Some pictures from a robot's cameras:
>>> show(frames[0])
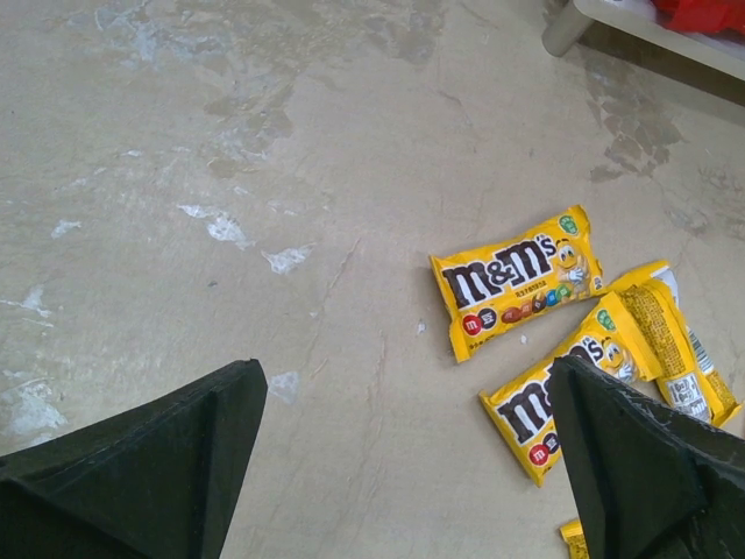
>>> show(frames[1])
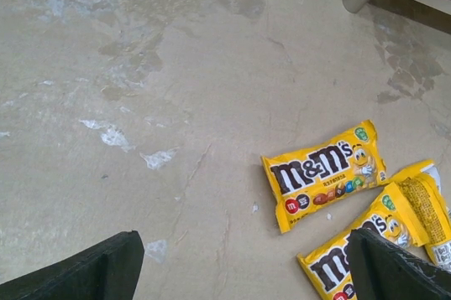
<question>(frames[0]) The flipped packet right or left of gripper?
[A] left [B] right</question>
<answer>B</answer>
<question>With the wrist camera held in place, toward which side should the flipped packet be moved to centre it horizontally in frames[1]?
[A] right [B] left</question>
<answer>B</answer>
